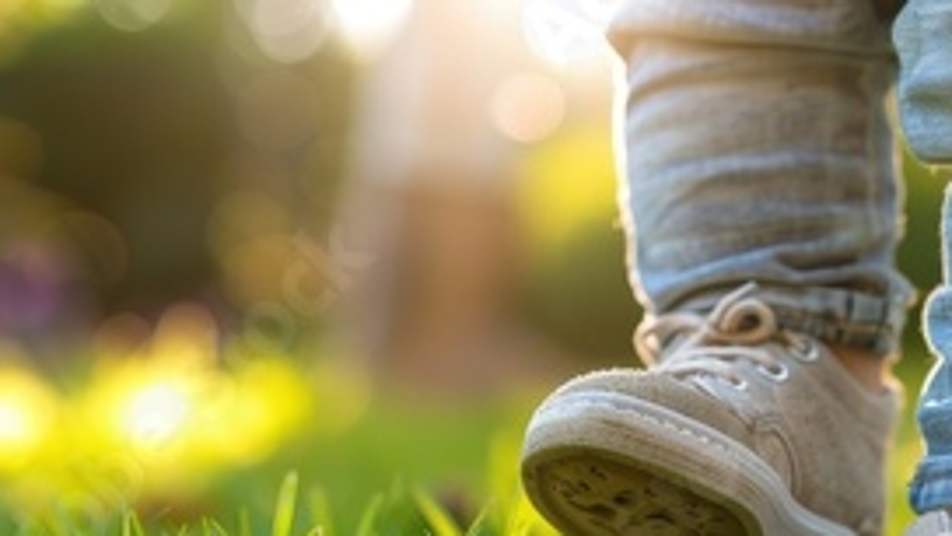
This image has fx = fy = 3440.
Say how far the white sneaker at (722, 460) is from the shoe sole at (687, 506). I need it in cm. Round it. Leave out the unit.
2
